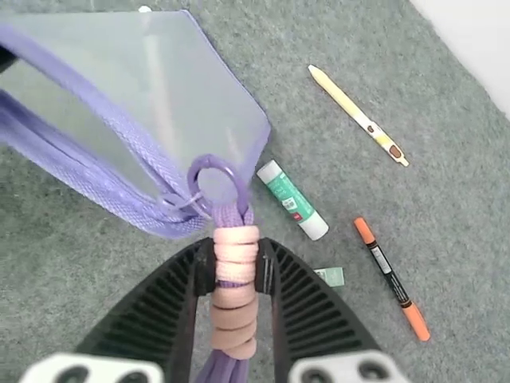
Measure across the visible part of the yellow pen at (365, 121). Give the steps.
True size ≈ 14.5 cm
Opposite edges: (308, 66), (408, 164)
Size in the image = √((408 − 308)² + (164 − 66)²) = 140 px
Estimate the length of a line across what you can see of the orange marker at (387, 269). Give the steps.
True size ≈ 13.6 cm
Opposite edges: (358, 217), (427, 340)
Size in the image = √((427 − 358)² + (340 − 217)²) = 141 px
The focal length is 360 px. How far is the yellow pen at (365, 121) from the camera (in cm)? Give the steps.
Depth = focal length × true size / size in the image = 360 × 14.5 / 140 = 37.3 cm
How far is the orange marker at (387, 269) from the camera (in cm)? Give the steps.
Depth = focal length × true size / size in the image = 360 × 13.6 / 141 = 34.7 cm
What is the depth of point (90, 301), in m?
0.268
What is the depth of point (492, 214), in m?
0.409
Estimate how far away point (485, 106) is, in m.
0.431
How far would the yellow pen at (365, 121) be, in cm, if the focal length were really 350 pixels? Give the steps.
Depth = focal length × true size / size in the image = 350 × 14.5 / 140 = 36.2 cm
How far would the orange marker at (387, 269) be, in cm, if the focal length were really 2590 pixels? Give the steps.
Depth = focal length × true size / size in the image = 2590 × 13.6 / 141 = 249.8 cm
